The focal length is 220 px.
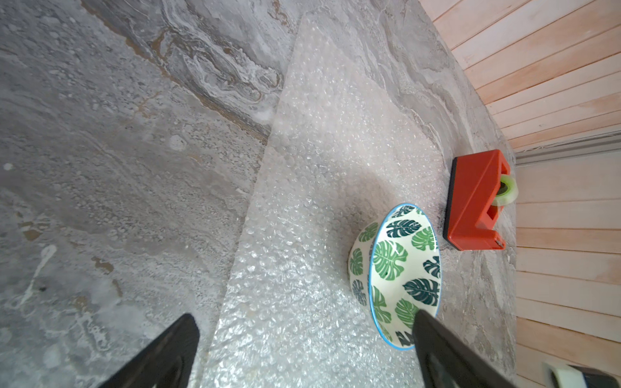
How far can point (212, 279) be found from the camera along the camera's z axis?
15.6 centimetres

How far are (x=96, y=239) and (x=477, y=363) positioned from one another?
0.182 meters

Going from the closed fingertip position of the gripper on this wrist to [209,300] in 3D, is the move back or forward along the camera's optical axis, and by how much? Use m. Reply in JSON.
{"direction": "forward", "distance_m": 0.059}

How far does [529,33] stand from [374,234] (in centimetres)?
49.1

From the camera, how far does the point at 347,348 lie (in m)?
0.223

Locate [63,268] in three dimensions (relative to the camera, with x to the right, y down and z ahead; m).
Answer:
(-0.129, 0.035, 0.116)

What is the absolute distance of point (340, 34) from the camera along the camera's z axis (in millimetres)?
249

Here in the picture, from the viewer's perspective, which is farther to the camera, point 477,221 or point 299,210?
point 477,221

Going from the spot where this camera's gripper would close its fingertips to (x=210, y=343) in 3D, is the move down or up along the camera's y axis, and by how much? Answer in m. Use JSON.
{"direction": "down", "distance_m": 0.044}

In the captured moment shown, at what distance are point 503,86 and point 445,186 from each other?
31.9cm

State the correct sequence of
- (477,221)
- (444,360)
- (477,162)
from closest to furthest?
1. (444,360)
2. (477,221)
3. (477,162)

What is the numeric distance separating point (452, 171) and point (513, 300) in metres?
0.431

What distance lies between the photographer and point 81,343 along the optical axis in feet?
0.385

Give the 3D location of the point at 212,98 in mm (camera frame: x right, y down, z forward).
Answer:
(-70, -71, 166)

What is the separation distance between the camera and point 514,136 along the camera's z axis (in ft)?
2.047

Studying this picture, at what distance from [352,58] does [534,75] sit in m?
0.469

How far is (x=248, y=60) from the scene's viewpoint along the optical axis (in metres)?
0.184

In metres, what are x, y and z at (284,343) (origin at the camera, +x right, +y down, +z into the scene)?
(-0.017, 0.115, 0.184)

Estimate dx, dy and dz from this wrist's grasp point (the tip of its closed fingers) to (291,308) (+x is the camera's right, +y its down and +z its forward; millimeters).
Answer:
(-12, 40, 95)

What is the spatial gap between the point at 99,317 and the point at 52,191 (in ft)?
0.228

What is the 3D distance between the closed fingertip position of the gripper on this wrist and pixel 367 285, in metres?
0.093

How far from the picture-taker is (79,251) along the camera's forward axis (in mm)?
119

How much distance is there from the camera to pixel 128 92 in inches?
5.38

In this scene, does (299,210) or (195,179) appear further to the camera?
(299,210)

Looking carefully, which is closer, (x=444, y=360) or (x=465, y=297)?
(x=444, y=360)

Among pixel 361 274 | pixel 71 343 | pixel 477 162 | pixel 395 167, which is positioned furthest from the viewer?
pixel 477 162

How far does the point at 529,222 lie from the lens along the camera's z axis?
63.9cm
